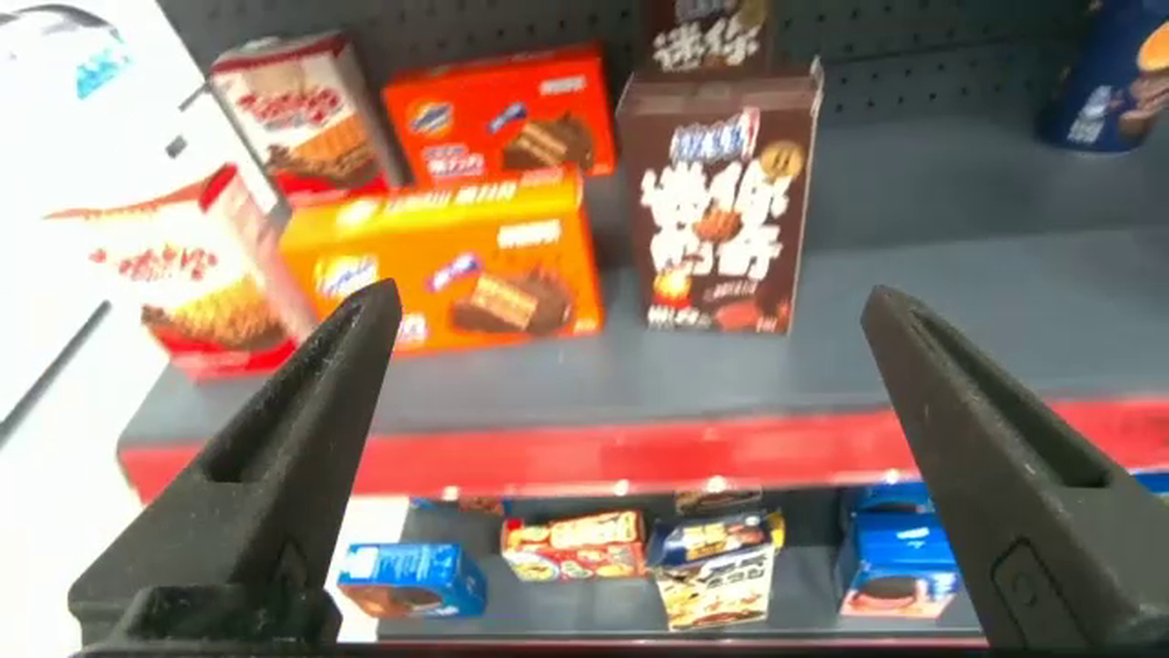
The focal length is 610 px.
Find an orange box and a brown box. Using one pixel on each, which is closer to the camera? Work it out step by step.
Orange box: at (439, 265), depth ≈ 34.8 cm
Brown box: at (718, 201), depth ≈ 30.5 cm
Compare the depths: 30.5 < 34.8
Closer to the camera: brown box
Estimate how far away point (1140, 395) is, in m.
0.310
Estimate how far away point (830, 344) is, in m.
0.358
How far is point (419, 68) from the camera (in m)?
0.492
